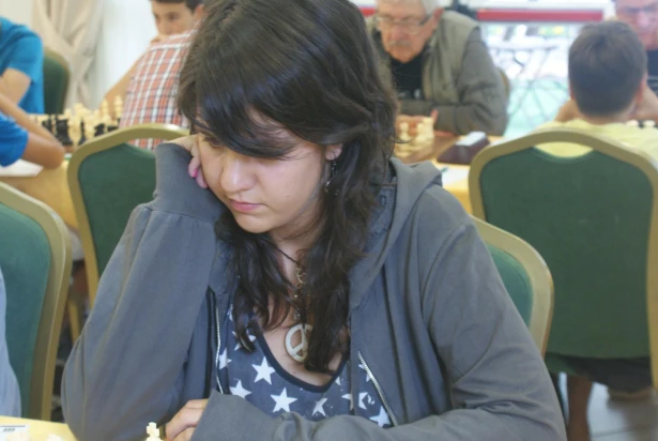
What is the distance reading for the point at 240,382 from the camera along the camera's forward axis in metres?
1.34

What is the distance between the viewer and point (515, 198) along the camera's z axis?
99.0 inches

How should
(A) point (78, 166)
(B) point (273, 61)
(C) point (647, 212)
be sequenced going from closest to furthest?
(B) point (273, 61) < (C) point (647, 212) < (A) point (78, 166)

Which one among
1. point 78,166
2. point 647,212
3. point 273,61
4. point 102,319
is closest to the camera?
point 273,61

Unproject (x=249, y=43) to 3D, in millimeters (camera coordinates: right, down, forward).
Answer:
(-93, -208, 1133)

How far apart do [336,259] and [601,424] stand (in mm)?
2211

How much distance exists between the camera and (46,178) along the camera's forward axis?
3.34 m

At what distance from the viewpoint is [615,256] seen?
95.9 inches

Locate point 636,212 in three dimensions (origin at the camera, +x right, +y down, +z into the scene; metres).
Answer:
(0.75, -0.02, 2.36)

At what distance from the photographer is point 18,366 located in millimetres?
1810

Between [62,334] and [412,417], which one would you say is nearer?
[412,417]

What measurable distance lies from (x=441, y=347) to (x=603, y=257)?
4.38 ft

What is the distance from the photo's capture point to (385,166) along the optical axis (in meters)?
1.33

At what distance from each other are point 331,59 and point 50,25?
5.46 metres

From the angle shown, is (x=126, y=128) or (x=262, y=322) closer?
(x=262, y=322)

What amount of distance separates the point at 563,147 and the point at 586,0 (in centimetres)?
332

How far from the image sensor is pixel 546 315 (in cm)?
143

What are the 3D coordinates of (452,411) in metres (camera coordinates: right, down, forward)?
(0.15, 0.23, 1.16)

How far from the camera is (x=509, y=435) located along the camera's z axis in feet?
3.67

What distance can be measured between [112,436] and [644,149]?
6.27 feet

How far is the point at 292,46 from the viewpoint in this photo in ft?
3.70

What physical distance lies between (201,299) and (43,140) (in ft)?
6.85

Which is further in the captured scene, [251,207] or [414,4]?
[414,4]
